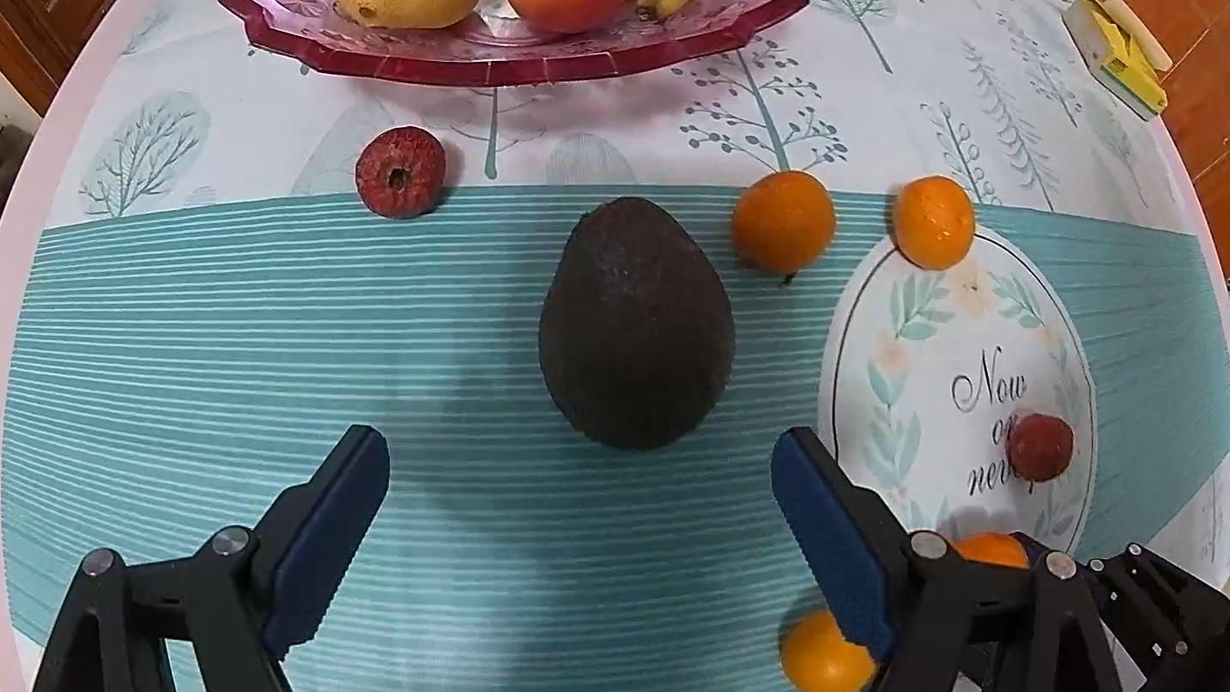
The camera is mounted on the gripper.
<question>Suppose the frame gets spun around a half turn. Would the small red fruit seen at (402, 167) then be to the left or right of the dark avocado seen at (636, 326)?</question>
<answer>right</answer>
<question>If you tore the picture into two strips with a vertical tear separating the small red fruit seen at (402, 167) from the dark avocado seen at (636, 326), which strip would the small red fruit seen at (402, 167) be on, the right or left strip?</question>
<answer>left</answer>
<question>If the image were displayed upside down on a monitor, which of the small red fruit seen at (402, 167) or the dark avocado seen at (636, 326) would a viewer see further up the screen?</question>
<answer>the dark avocado</answer>
